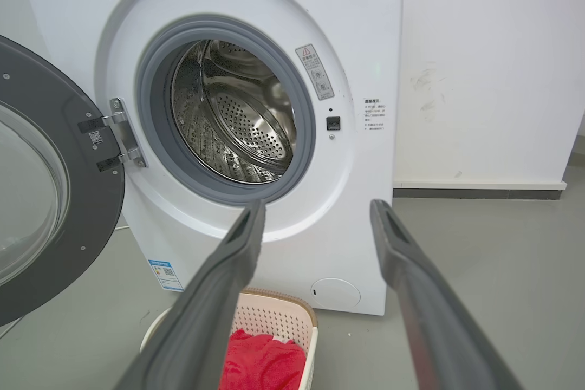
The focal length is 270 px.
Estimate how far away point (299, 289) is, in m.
0.64
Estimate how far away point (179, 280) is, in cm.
72.6
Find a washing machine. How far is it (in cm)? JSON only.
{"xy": [169, 110], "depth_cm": 55.5}
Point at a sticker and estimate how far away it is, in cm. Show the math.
Location: (306, 52)
Edge pixels: (303, 46), (328, 97)
Apparent span = √((328 − 303)² + (97 − 46)²) = 57 px
Physical span ≈ 8.2 cm
Distance = focal length × physical span ÷ apparent span = 270 × 8.2 ÷ 57 = 38.8 cm
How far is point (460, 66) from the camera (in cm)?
86.5
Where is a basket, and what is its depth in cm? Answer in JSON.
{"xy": [274, 314], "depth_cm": 59.2}
